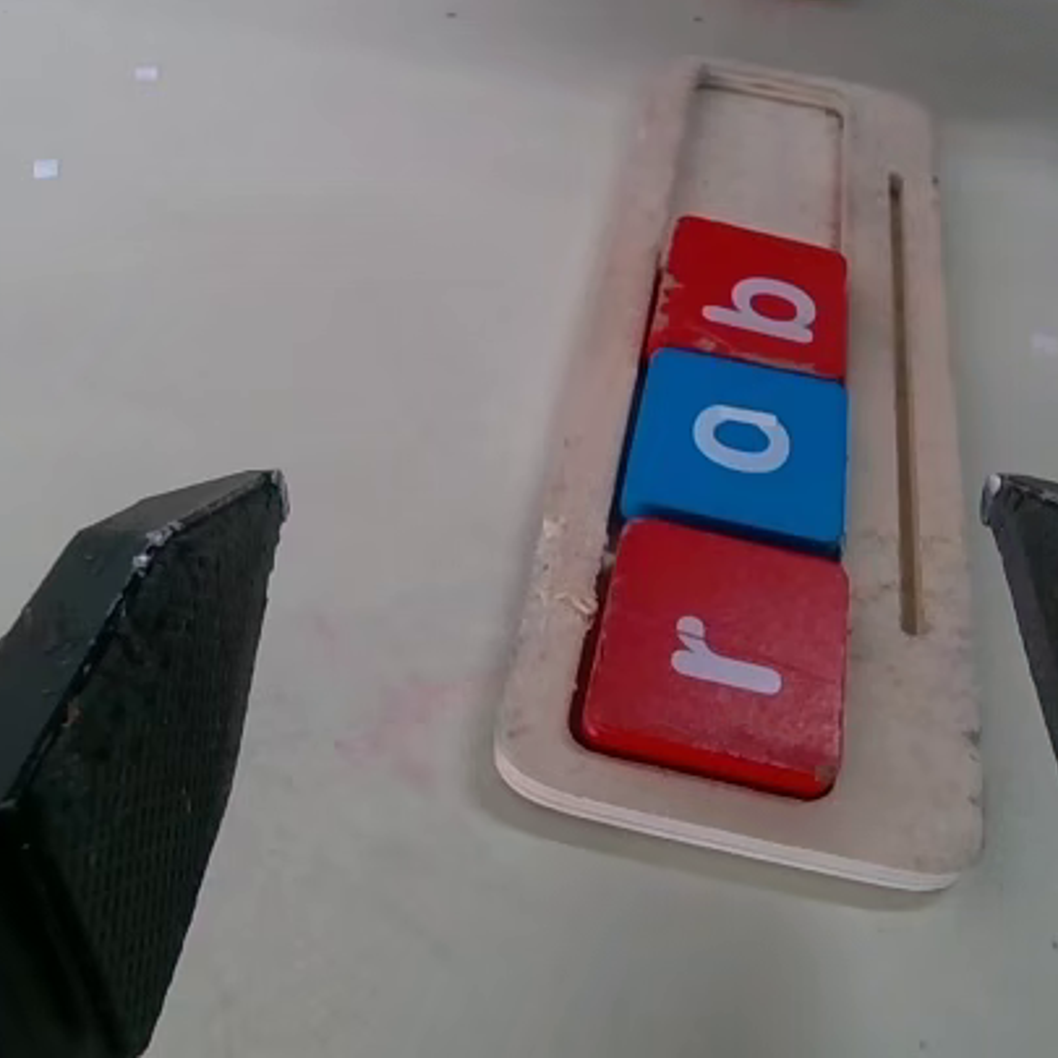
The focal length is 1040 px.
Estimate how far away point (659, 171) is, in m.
0.202
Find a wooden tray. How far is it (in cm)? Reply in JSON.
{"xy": [813, 158], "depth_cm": 21.3}
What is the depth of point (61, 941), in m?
0.062
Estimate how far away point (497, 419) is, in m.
0.167
